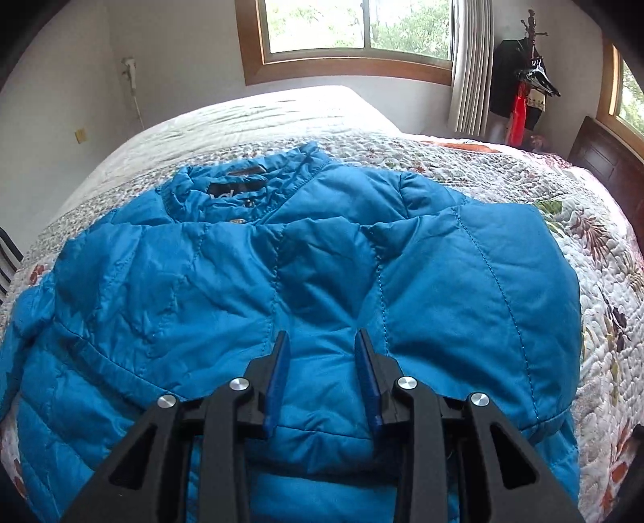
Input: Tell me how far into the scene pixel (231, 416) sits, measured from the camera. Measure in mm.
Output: 62
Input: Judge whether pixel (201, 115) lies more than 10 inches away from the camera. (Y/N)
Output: Y
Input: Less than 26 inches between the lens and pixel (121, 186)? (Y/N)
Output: Y
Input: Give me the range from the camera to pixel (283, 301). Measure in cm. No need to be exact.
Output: 14
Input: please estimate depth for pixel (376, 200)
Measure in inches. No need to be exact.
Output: 8
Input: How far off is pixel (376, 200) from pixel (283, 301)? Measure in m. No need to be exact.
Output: 0.11
